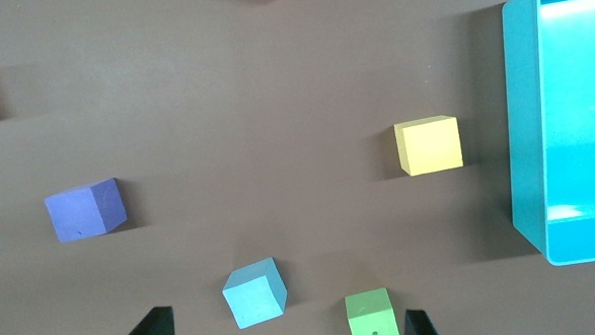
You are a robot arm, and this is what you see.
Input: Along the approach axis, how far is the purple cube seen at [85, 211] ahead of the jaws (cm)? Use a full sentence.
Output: The approach-axis offset between the TCP and the purple cube seen at [85, 211] is 32.0 centimetres.
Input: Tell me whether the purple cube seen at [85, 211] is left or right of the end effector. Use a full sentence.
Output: In this image, the purple cube seen at [85, 211] sits on the gripper's left.
